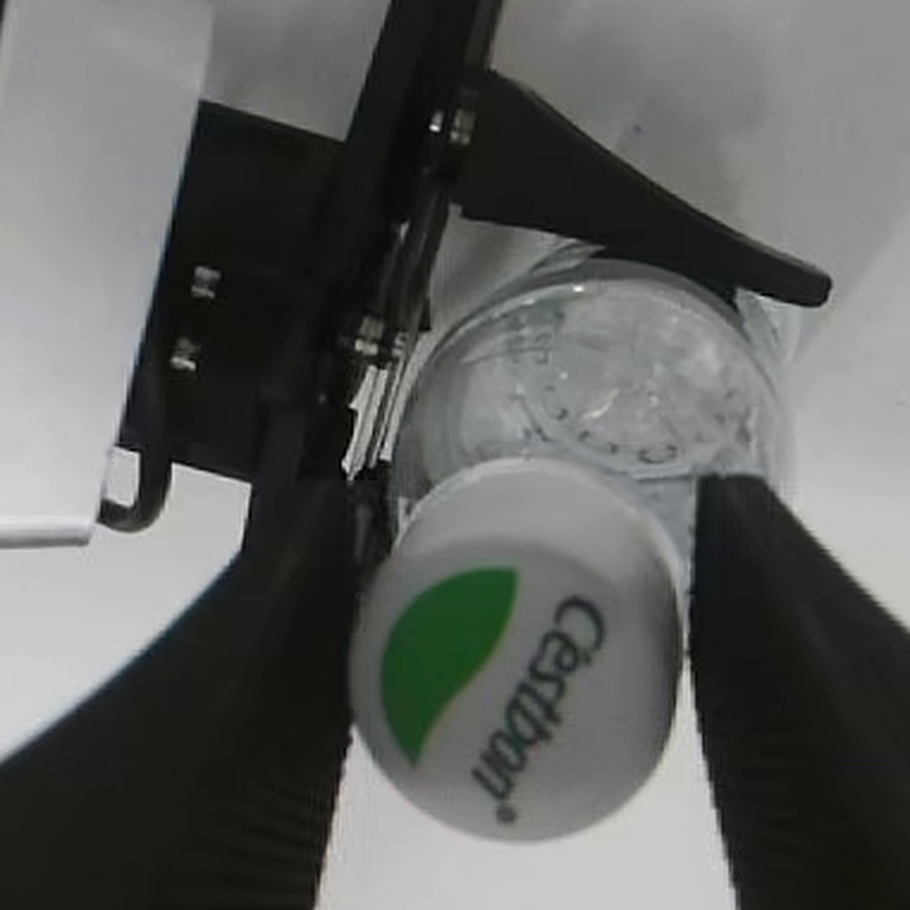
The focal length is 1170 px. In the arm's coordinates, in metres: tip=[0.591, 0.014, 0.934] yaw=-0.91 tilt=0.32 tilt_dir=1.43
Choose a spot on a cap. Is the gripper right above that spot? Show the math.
Cap: at (517, 677)
Where the gripper would land: (529, 567)
Offset right in the image ≈ 0.001 m
Offset up in the image ≈ -0.007 m
Image right, in the arm's axes = (cos(yaw), sin(yaw)) = (cos(-0.91), sin(-0.91)) = (0.614, -0.790)
Image up, in the arm's axes = (-sin(yaw), cos(yaw)) = (0.790, 0.614)
Move = offset right × image right + offset up × image up = 0.001 × (0.614, -0.790) + (-0.007) × (0.790, 0.614) = (-0.005, -0.005) m
New position = tip + move = (0.591, 0.014) + (-0.005, -0.005) = (0.586, 0.009) m
Distance to move = √((-0.005)² + (-0.005)²) = 0.007 m
Lined up (within 0.02 m)? 0.007 < 0.02, so yes
